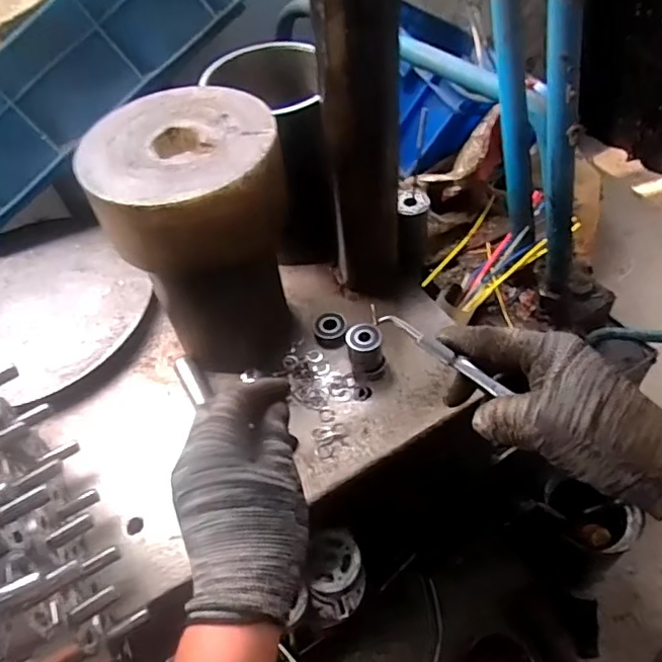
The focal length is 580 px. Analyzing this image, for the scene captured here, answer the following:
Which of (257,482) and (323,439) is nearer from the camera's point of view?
(257,482)

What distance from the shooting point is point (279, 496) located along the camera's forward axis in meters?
0.340

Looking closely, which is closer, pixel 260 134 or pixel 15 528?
pixel 15 528

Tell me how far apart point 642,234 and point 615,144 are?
0.304 m

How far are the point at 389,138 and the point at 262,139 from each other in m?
0.120

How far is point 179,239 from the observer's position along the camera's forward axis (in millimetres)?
408

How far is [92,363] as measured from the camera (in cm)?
56.0

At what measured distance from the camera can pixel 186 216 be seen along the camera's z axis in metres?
0.390

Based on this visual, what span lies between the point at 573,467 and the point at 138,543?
334mm

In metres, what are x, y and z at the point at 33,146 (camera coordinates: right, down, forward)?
(-0.325, -0.202, 0.633)

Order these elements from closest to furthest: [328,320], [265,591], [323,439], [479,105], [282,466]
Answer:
1. [265,591]
2. [282,466]
3. [323,439]
4. [328,320]
5. [479,105]

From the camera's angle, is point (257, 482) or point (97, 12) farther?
point (97, 12)

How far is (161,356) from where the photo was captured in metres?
0.578

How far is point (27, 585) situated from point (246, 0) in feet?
2.022

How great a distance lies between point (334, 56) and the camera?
1.365 ft

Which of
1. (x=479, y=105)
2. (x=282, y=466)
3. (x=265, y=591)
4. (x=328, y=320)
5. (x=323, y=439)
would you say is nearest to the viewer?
(x=265, y=591)

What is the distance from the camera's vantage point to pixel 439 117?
2.504ft

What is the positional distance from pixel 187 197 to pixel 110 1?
35.8 centimetres

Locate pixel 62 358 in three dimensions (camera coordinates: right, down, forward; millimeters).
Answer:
(-260, 27, 560)

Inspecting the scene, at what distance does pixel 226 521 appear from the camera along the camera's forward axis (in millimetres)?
329

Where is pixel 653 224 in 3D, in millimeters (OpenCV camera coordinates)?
(706, -234, 1267)

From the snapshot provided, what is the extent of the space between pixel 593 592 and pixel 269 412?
2.171 ft

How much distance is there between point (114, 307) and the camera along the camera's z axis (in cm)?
59.7
